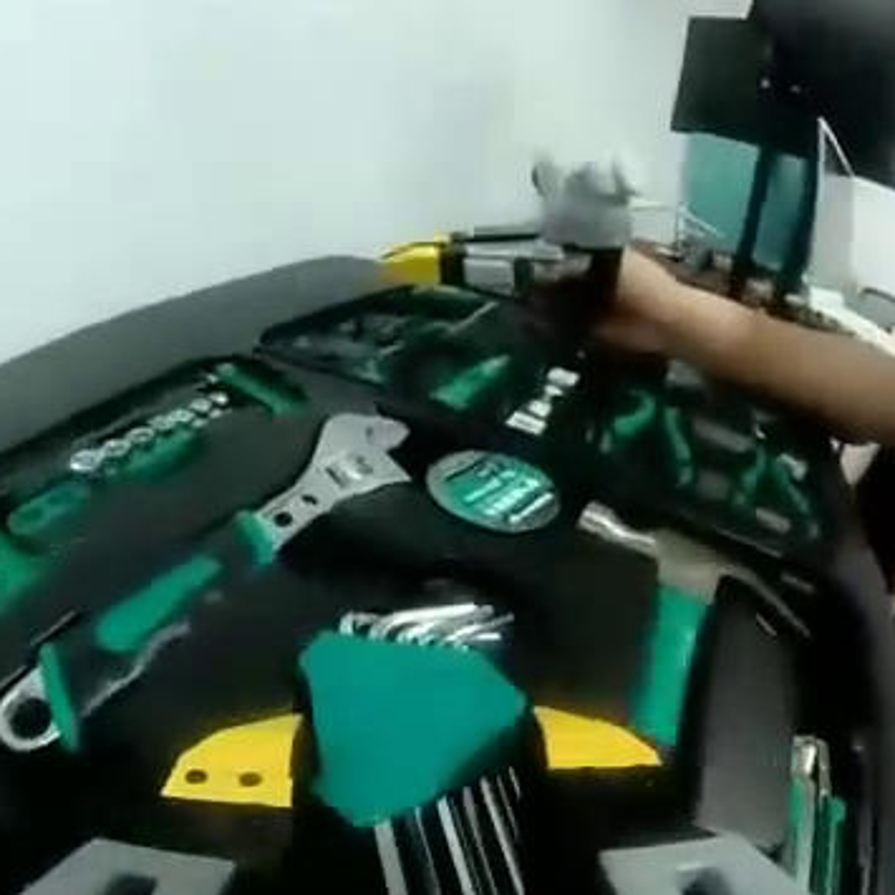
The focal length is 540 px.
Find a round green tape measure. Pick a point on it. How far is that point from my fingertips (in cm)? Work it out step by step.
Where the fingertips would meet: pixel (394, 689), depth ~ 12.4 cm
Round green tape measure: pixel (502, 495), depth ~ 20.7 cm
Ahead = object depth - fingertip depth = 20.7 - 12.4 = 8.3 cm
Right of the fingertips ~ 4.1 cm
Down from the fingertips ~ -4.6 cm
Straight-line distance = sqrt(ahead**2 + right**2 + down**2) = sqrt(8.3**2 + 4.1**2 + (-4.6)**2) = 10.3 cm
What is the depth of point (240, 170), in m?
0.525
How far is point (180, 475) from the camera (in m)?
0.201
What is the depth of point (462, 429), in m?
0.253
